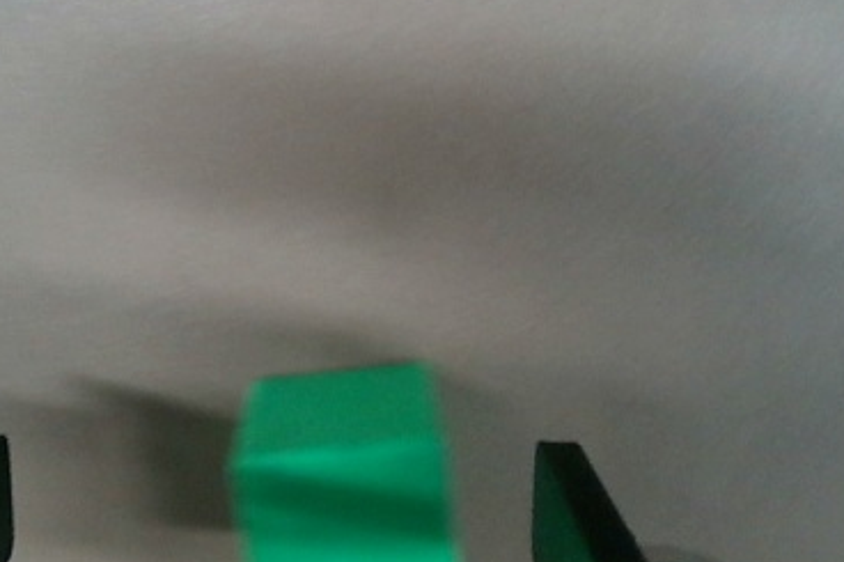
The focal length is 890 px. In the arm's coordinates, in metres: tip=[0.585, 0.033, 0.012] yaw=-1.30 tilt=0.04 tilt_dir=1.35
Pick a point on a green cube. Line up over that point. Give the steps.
Green cube: at (340, 462)
Spot straight below the gripper: (274, 497)
Error right in the picture ≈ 0.013 m
Error up in the picture ≈ 0.017 m
Picture right, in the arm's axes = (cos(yaw), sin(yaw)) = (cos(-1.30), sin(-1.30)) = (0.267, -0.964)
Picture up, in the arm's axes = (-sin(yaw), cos(yaw)) = (0.964, 0.267)
Move = error right * picture right + error up * picture up = 0.013 * (0.267, -0.964) + 0.017 * (0.964, 0.267) = (0.020, -0.008) m
Target = tip + move = (0.585, 0.033) + (0.020, -0.008) = (0.605, 0.025) m
Length of the move = sqrt(0.020^2 + (-0.008)^2) = 0.022 m
Already lined up (within 0.02 m)? 0.022 >= 0.02, so no
